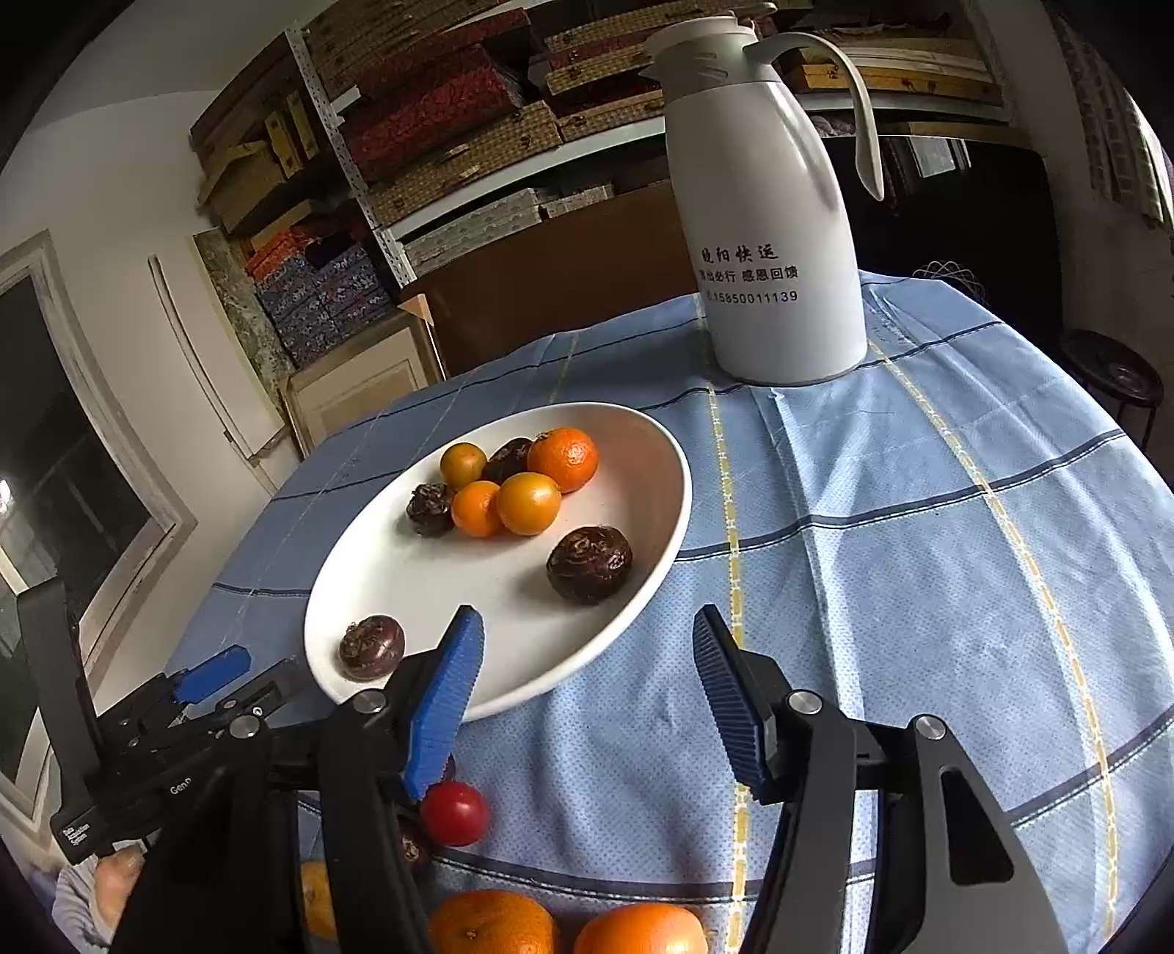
To bring the white thermos jug to the white plate at (381, 568), should the robot move it toward the left or the right side of the image?
left
As the image shows it, is the tangerine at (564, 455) left or right of the white thermos jug?
left
With an aperture of 10 centimetres, is the gripper wide enough for the dark oblong fruit at (588, 564)? (Y/N)
Y.
On screen, relative to the white plate at (381, 568), is the white thermos jug up or down?
up
